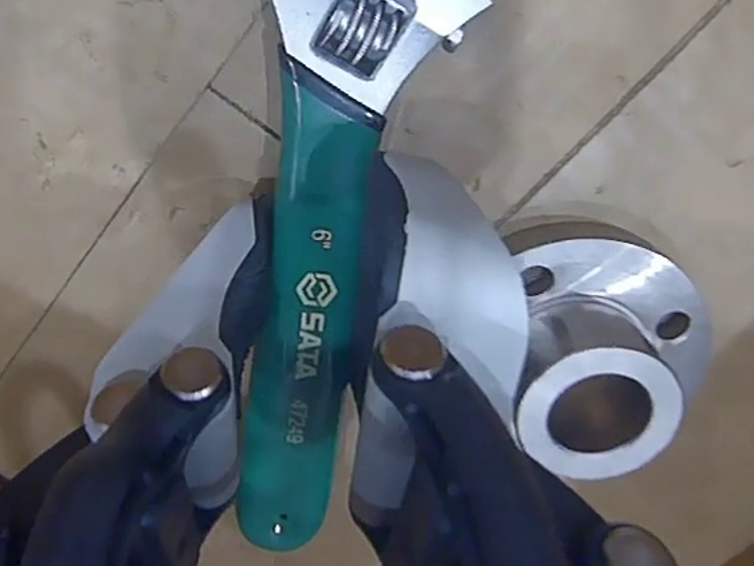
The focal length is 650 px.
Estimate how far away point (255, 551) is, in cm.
15.7
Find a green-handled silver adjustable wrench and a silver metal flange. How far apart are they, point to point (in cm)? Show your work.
Green-handled silver adjustable wrench: at (364, 6), depth ≈ 9.9 cm
Silver metal flange: at (620, 335), depth ≈ 11.1 cm
Difference across the image ≈ 7.0 cm
Depth difference = 11.1 - 9.9 = 1.2 cm
Distance = √(difference across the image² + depth difference²) = √(7.0² + 1.2²) = 7.1 cm
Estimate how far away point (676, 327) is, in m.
0.12
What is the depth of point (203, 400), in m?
0.08
